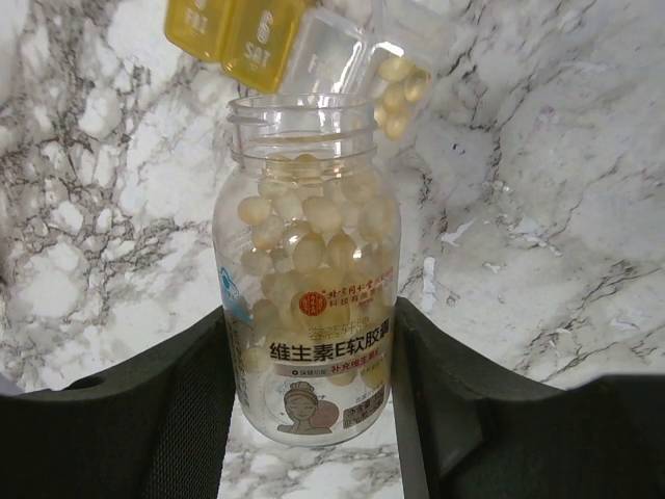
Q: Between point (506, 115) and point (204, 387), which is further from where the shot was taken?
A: Point (506, 115)
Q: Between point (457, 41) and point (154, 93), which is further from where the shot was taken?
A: Point (154, 93)
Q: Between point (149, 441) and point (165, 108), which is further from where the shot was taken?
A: Point (165, 108)
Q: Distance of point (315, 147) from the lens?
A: 9.2 centimeters
